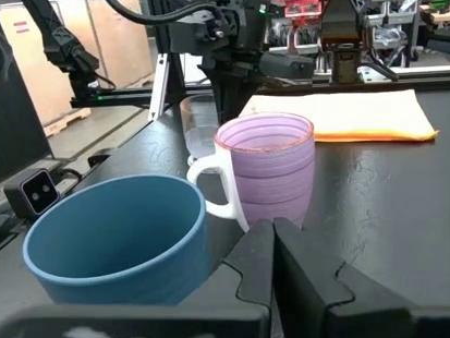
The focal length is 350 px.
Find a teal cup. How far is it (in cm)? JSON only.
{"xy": [121, 241], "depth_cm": 21.2}
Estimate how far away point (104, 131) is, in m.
3.094
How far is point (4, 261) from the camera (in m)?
0.346
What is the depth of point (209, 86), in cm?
78.2
